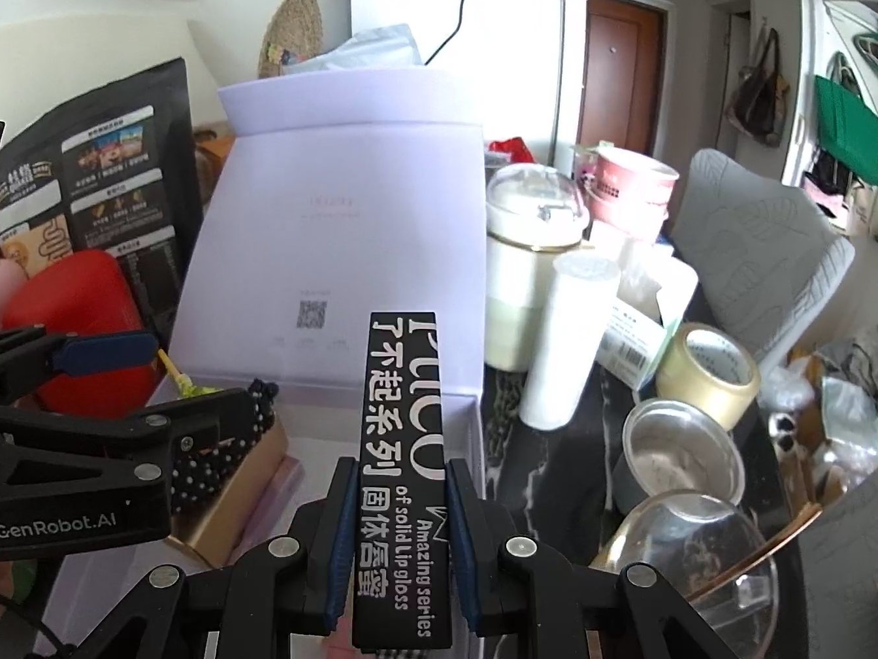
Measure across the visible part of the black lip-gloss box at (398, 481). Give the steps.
True size ≈ 2.4 cm
Edges: (359, 481), (444, 481)
Apparent size = 444 - 359 = 85 px
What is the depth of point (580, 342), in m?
0.24
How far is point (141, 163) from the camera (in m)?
0.23
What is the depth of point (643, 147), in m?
2.75
